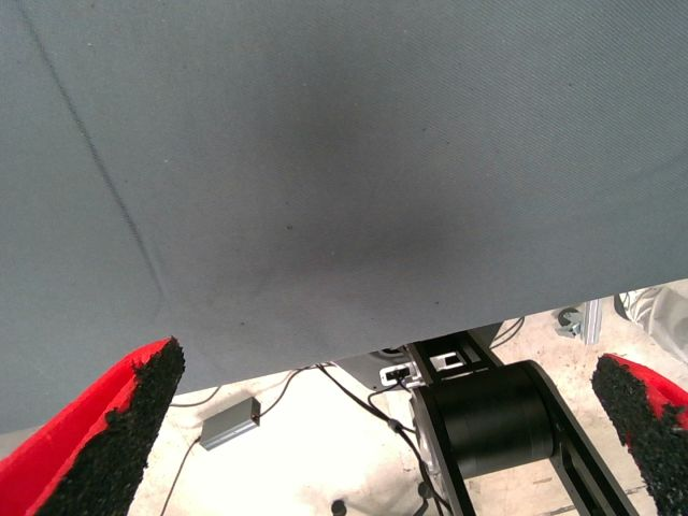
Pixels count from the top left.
which is nearer, the small grey box or the point at <659, 161>
Use a full sentence. -> Between the small grey box and the point at <659, 161>, the one that comes first in depth is the point at <659, 161>.
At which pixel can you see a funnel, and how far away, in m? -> I'd need a view that shows the funnel, and this one doesn't.
Say the depth of the point at <14, 304>. Use a full sentence. -> The range from the camera to the point at <14, 304> is 0.200m.
The point at <389, 299> is less than 0.6m from camera, true? -> Yes.
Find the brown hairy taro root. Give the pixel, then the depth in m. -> I'd need a view that shows the brown hairy taro root, and this one doesn't.
